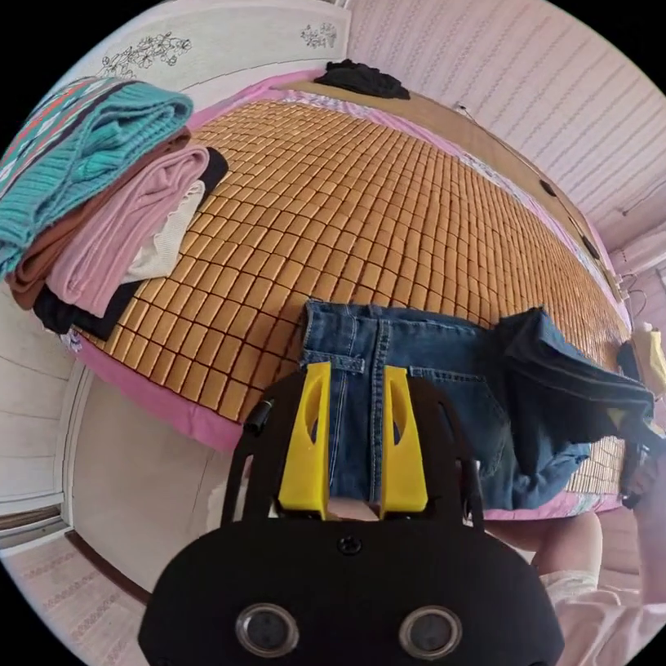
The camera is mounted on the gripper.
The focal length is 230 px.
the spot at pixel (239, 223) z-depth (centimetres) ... 28.0
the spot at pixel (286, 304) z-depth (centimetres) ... 24.5
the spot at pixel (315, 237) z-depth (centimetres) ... 28.3
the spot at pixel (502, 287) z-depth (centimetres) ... 32.8
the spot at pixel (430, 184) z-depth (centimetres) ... 39.4
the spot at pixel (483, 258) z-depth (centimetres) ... 34.2
